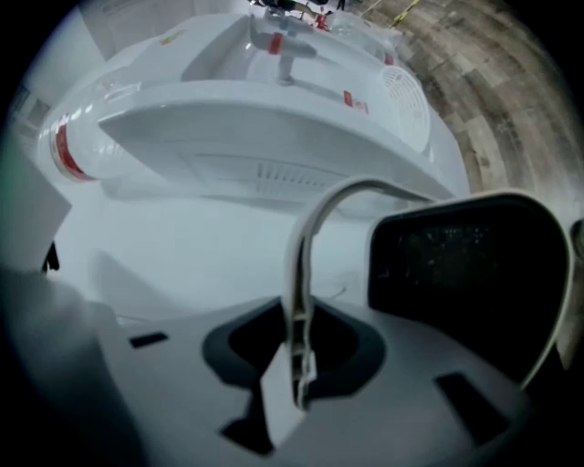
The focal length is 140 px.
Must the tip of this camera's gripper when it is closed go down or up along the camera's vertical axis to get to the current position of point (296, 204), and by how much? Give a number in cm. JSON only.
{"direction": "up", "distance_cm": 12.7}

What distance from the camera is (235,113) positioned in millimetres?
98

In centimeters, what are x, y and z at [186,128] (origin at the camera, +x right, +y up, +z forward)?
(-10.9, 10.5, 9.9)

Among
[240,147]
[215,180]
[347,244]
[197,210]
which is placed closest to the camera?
[240,147]

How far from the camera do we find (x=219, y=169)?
0.195m

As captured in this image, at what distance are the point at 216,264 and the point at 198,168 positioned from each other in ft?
0.756

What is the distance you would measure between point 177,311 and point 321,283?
411mm

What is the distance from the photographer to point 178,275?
0.929ft

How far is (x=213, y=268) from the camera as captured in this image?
313 millimetres

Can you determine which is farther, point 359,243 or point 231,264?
point 359,243

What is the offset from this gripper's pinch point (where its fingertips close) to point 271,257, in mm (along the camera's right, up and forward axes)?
(-52, -17, 250)

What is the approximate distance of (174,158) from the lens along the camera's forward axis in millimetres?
142

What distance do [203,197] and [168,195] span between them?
0.105m

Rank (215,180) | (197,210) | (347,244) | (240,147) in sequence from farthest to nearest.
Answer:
(347,244) > (197,210) > (215,180) > (240,147)

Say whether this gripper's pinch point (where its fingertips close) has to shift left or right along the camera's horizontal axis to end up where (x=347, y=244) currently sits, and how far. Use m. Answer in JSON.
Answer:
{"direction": "right", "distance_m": 0.174}

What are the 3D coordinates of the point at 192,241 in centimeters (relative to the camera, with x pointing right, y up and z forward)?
(-25.4, -2.6, 30.2)

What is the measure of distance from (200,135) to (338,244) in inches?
15.75

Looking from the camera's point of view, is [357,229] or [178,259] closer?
[178,259]

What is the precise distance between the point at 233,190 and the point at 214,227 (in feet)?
0.355

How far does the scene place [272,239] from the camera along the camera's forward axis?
0.360 meters

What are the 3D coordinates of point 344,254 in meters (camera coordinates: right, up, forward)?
(0.157, -0.074, 0.407)

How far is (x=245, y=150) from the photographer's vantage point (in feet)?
0.513

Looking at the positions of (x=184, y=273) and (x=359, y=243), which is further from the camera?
(x=359, y=243)

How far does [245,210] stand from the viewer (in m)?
0.346

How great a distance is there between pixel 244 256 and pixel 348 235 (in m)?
0.311

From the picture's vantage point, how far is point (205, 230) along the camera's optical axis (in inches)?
12.33

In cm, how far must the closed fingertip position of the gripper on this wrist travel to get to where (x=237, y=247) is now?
26.4
